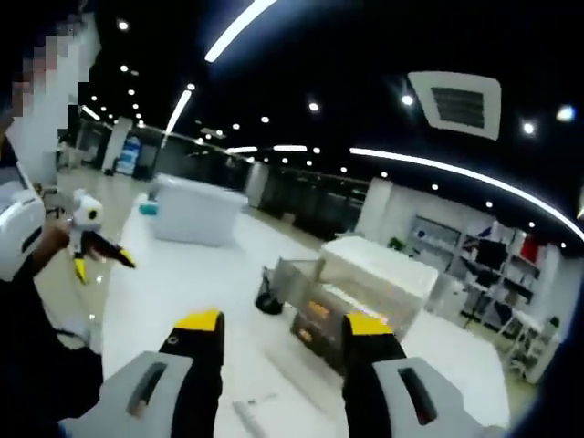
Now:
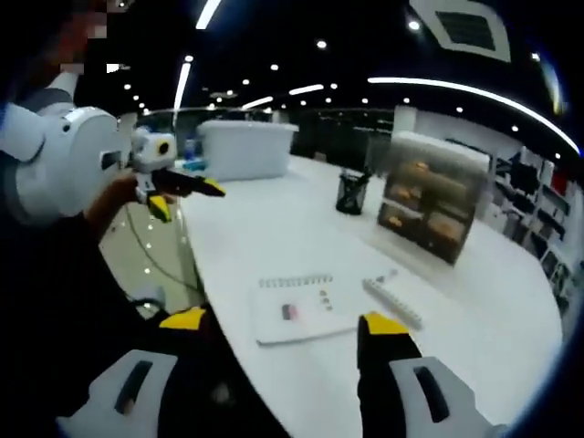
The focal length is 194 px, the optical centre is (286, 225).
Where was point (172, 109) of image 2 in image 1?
[164, 132]
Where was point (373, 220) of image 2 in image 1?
[288, 324]
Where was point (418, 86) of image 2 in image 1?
[397, 162]
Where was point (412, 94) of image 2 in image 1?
[391, 169]
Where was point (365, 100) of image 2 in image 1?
[344, 169]
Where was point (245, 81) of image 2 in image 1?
[236, 126]
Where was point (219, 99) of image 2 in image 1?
[208, 136]
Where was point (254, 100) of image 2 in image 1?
[239, 146]
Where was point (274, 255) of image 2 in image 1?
hidden
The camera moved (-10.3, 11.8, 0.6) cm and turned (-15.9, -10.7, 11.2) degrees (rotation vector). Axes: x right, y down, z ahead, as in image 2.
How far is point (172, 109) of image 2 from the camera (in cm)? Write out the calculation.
Same point in image 1: (164, 132)
Lens distortion: too large to triangulate
Depth by eye ≈ 493.2 cm
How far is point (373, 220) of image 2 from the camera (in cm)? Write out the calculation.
Same point in image 1: (288, 324)
Lens distortion: too large to triangulate
Depth by eye ≈ 48.6 cm
